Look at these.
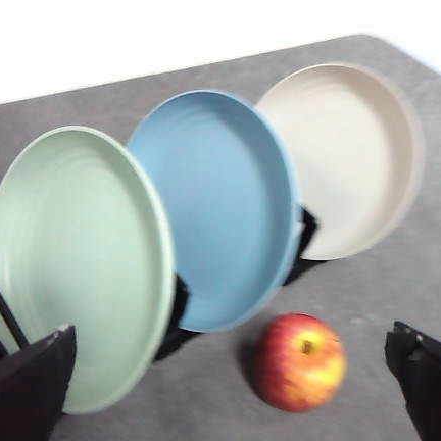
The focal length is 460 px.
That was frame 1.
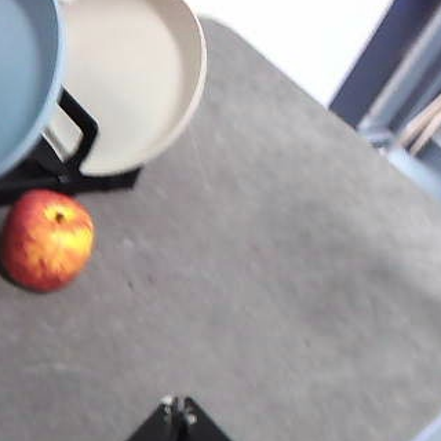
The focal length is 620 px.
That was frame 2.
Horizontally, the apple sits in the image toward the left.
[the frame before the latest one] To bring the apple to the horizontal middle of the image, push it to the left.
